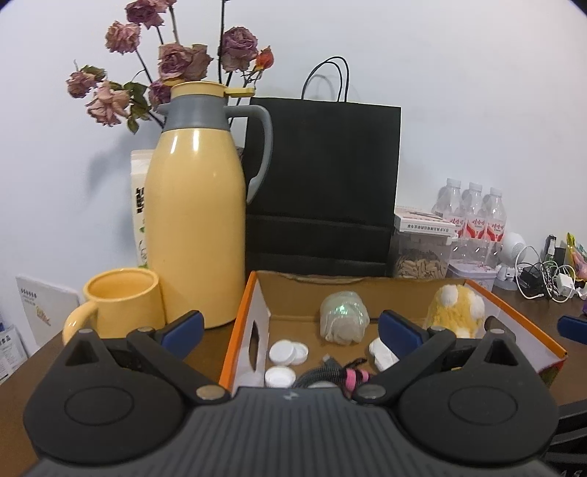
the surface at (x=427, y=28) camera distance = 41.6 centimeters
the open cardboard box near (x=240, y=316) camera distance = 23.7 centimeters
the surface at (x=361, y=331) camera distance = 30.1 centimeters
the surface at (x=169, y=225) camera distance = 29.1 centimeters
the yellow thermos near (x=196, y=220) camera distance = 29.6 centimeters
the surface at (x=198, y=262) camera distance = 30.7 centimeters
